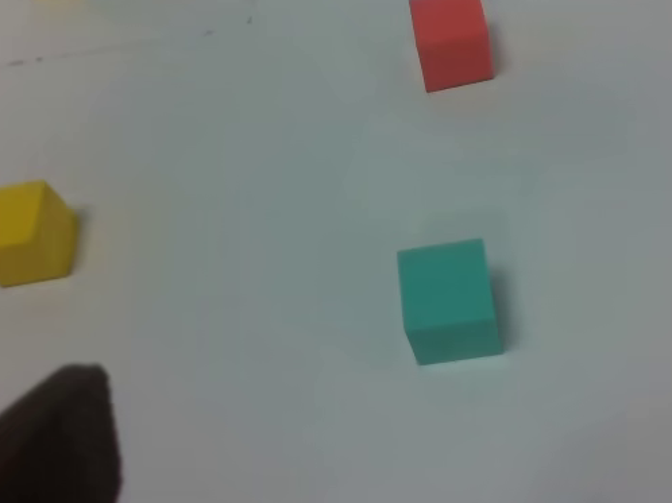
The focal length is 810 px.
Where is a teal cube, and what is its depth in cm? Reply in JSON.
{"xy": [450, 301], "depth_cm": 34.9}
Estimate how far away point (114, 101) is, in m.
0.519
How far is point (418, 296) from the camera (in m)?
0.354
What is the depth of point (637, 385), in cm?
34.5
